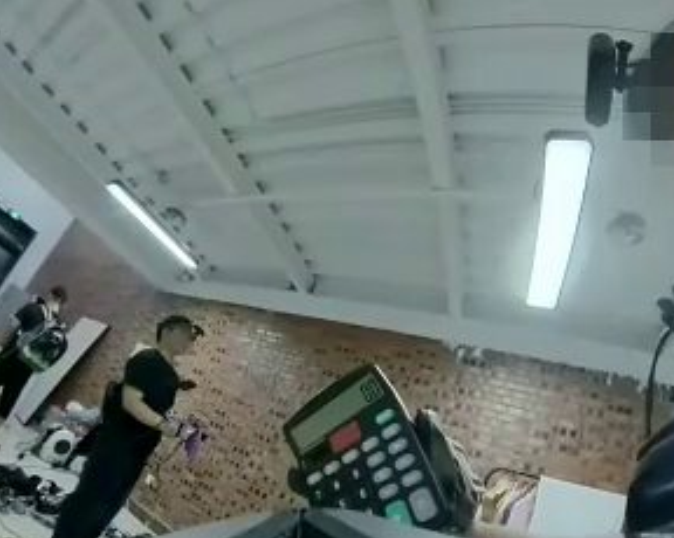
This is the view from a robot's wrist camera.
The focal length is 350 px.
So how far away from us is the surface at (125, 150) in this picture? 2.95 meters
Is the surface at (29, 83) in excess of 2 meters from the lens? yes
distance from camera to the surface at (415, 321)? 3.04 meters
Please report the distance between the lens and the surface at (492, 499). 1.58 meters
